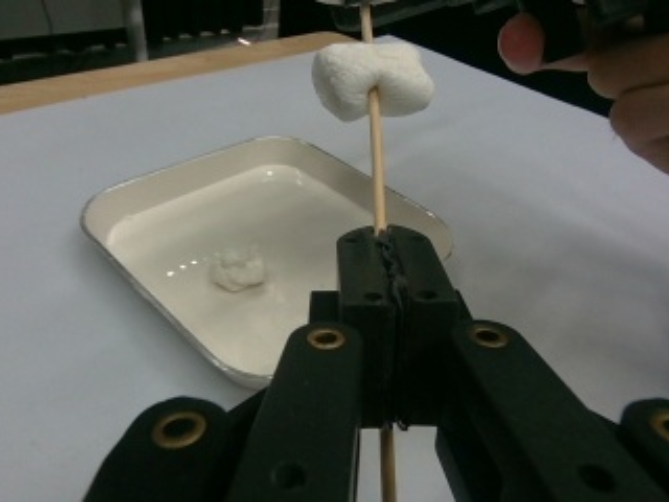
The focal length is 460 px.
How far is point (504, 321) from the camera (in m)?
0.232
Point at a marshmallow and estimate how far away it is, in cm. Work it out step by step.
Position in the image: (354, 67)
Edge pixels: (314, 82), (431, 82)
Apparent size = 431 - 314 = 117 px
True size ~ 2.8 cm
Depth = focal length * true size / apparent size = 460 * 2.8 / 117 = 11.0 cm
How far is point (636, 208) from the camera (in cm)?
34.0
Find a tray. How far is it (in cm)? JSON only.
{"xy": [266, 195], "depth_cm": 28.2}
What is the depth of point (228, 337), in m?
0.197
